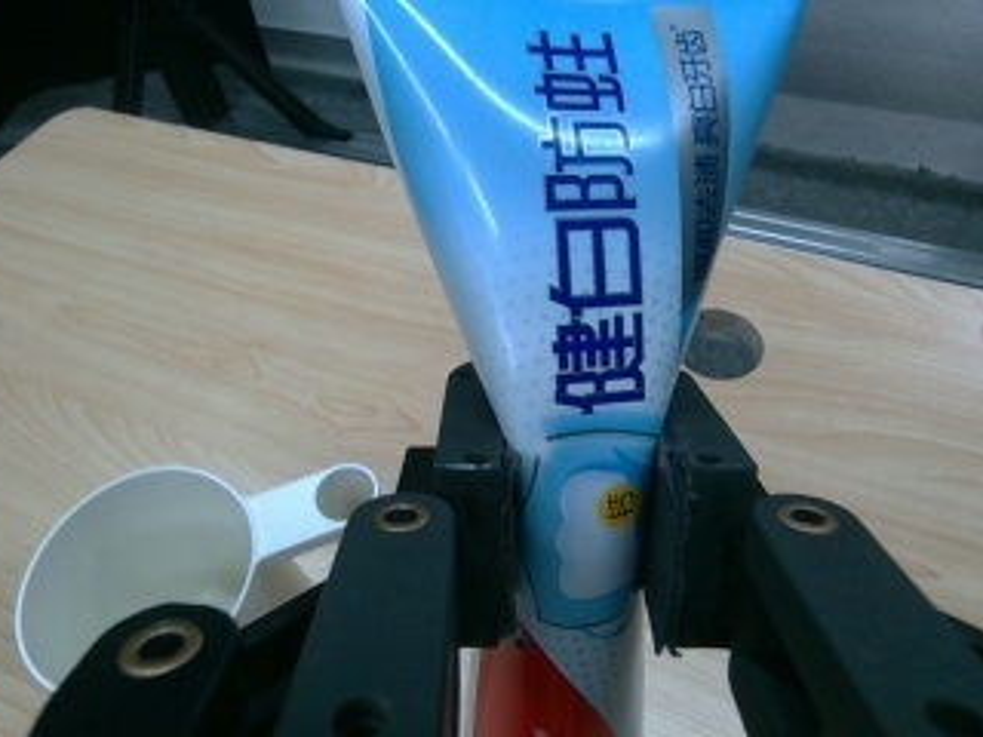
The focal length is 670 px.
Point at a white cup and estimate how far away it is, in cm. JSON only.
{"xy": [164, 542], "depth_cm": 25.1}
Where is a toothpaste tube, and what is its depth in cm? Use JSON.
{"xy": [572, 109], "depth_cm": 7.3}
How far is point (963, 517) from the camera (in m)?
0.302
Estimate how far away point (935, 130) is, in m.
1.395
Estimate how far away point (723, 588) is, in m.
0.078
